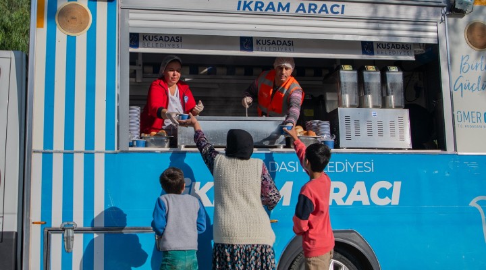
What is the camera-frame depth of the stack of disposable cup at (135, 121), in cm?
448.4
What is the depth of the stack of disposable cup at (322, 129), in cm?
484.0
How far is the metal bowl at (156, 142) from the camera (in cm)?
442.6
